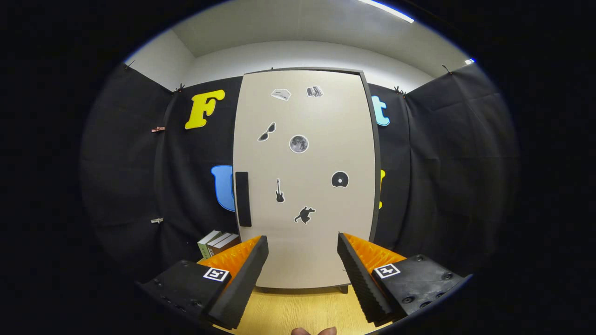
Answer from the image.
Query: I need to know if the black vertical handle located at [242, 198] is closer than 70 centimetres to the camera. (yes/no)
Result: yes
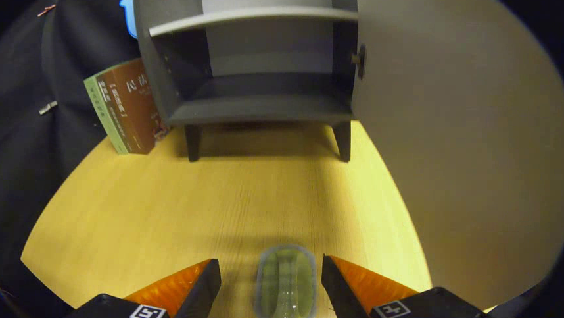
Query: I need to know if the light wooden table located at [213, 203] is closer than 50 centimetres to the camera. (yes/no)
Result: yes
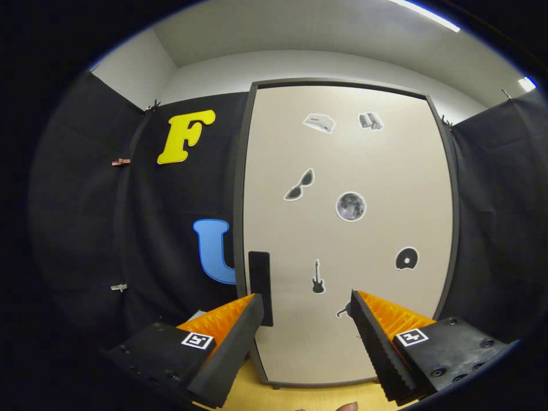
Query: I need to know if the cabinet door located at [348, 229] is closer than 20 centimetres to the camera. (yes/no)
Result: no
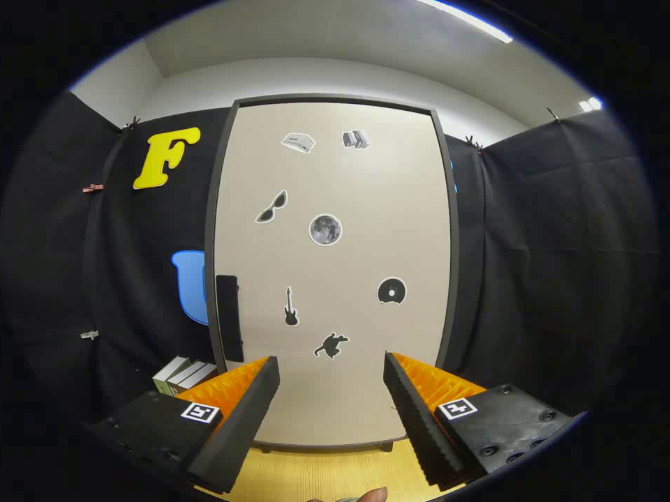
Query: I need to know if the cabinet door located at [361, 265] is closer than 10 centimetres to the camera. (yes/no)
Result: no
